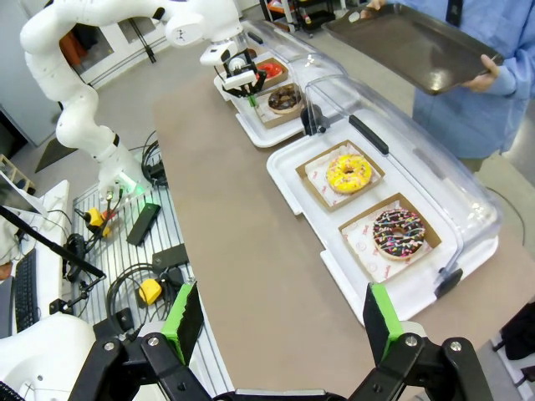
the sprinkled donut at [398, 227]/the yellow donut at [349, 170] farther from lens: the yellow donut
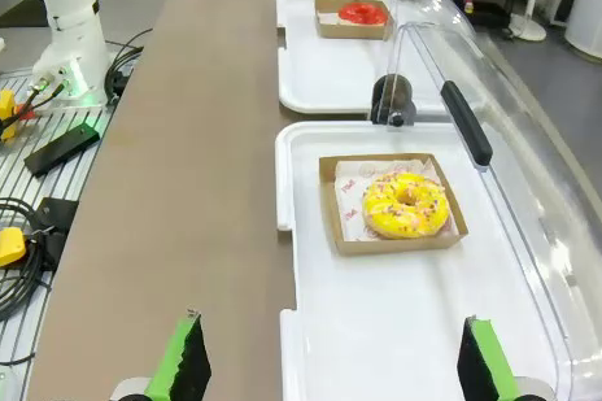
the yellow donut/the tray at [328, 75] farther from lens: the tray
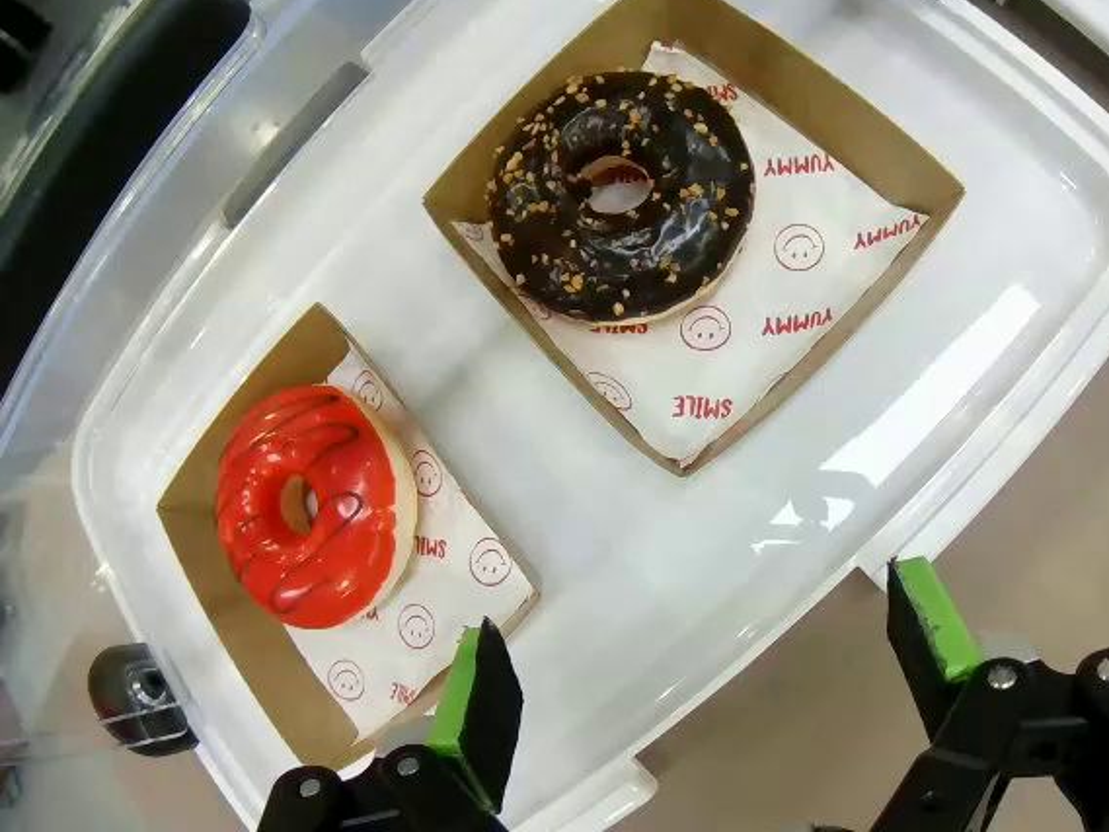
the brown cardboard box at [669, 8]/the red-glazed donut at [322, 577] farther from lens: the brown cardboard box
